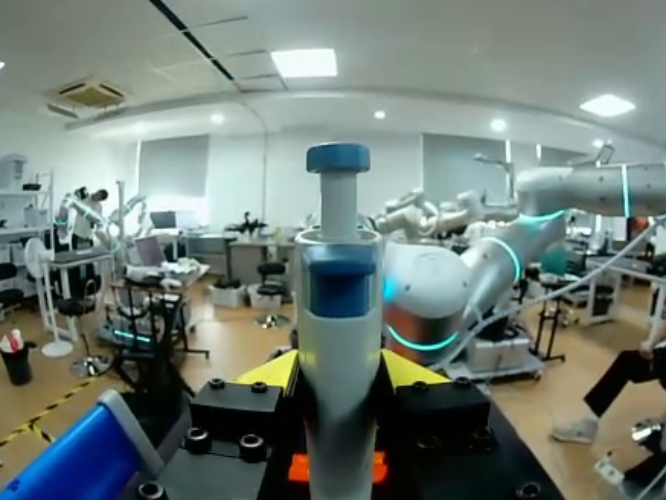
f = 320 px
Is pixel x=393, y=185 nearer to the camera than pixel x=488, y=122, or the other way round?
pixel x=488, y=122
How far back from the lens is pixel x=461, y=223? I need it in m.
1.64 meters
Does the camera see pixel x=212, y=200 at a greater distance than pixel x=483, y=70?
yes
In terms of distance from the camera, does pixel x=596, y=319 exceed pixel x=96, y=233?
yes
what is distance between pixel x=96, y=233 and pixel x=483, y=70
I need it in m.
3.91 meters
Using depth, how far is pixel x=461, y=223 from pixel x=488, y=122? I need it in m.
3.42 meters
